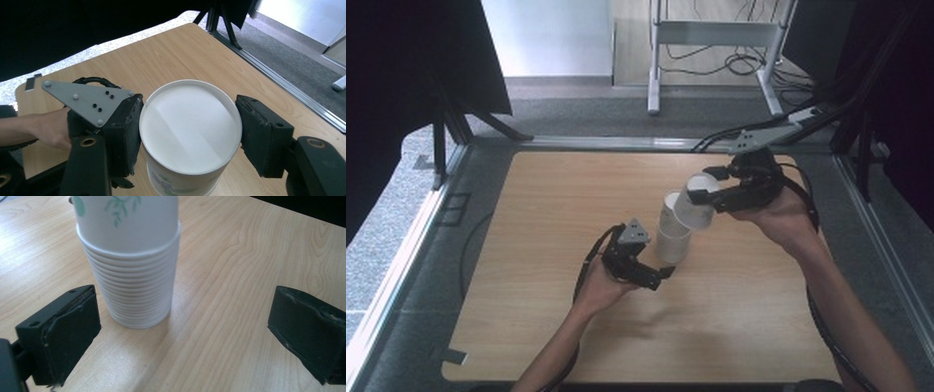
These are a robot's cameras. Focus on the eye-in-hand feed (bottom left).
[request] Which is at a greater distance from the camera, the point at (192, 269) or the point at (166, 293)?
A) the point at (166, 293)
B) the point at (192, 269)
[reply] B) the point at (192, 269)
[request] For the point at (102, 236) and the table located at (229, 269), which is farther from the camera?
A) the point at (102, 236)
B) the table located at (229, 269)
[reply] B) the table located at (229, 269)
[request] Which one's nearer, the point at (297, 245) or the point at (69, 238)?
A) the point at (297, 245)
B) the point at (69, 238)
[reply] B) the point at (69, 238)
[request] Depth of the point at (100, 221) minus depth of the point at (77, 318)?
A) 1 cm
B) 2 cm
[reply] B) 2 cm
